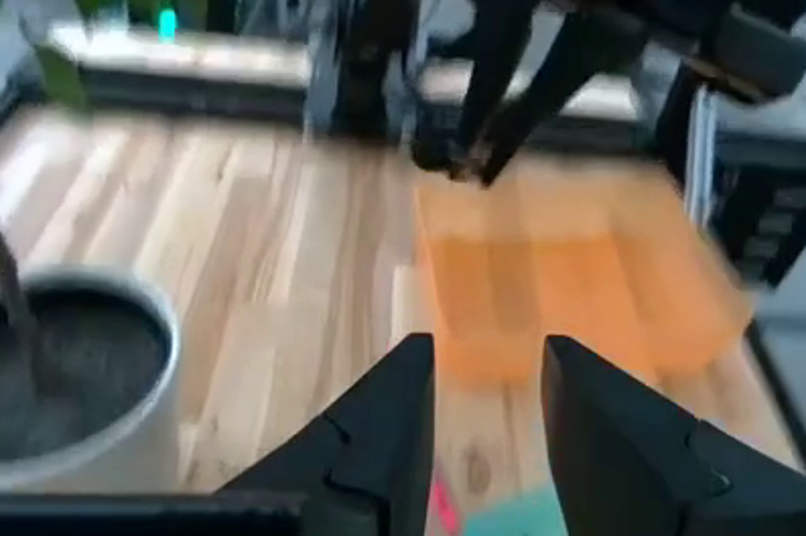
Query: how far r the fingers from the white plant pot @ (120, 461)
A rough figure will do.
Result: 28 cm
